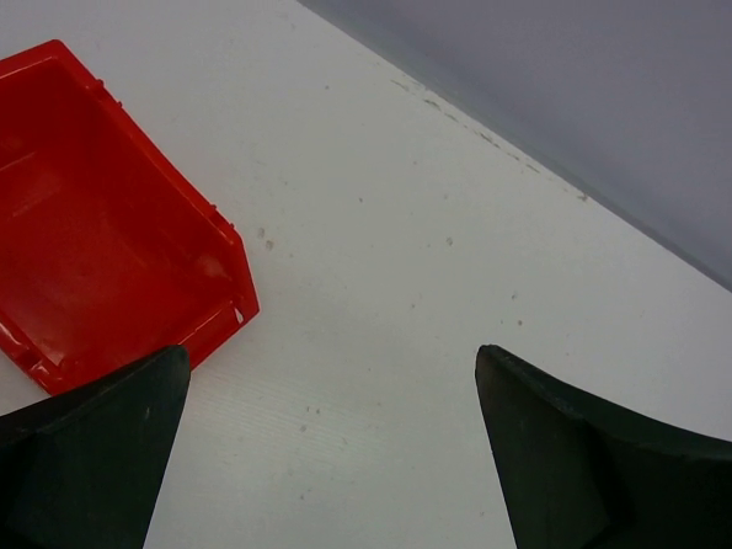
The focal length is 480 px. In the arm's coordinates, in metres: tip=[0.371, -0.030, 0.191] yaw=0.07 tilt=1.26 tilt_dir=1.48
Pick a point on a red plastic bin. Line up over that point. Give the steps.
Red plastic bin: pixel (94, 261)
Spot straight below the gripper: (199, 434)
Error right in the image ≈ -0.080 m
Error up in the image ≈ 0.101 m
Image right, in the arm's axes = (cos(yaw), sin(yaw)) = (cos(0.07), sin(0.07)) = (0.998, 0.070)
Image up, in the arm's axes = (-sin(yaw), cos(yaw)) = (-0.070, 0.998)
Move = error right * image right + error up * image up = -0.080 * (0.998, 0.070) + 0.101 * (-0.070, 0.998) = (-0.087, 0.095) m
Goal = tip + move = (0.371, -0.030) + (-0.087, 0.095) = (0.284, 0.065) m
Distance to move = sqrt((-0.087)^2 + 0.095^2) = 0.129 m
Lined up before moving (within 0.02 m)? 0.129 >= 0.02, so no
